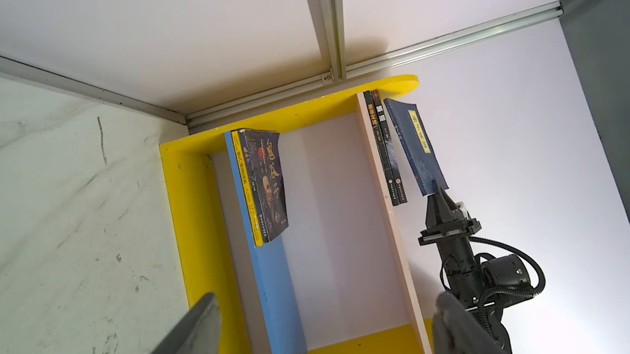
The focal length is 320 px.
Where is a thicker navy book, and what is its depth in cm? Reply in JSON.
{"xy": [405, 114], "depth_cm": 67.6}
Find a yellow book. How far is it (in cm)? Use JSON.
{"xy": [237, 145], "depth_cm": 61.0}
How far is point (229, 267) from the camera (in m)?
0.763
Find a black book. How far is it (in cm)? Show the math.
Location: (377, 98)
Opposite edges: (375, 89), (403, 202)
Size in pixels = √((403 - 375)² + (202 - 89)²) = 116 px
Actual size ≈ 20.7 cm
Depth = focal length × actual size / size in pixels = 320 × 20.7 / 116 = 57.1 cm
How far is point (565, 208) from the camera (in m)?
0.740
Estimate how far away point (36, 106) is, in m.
0.385
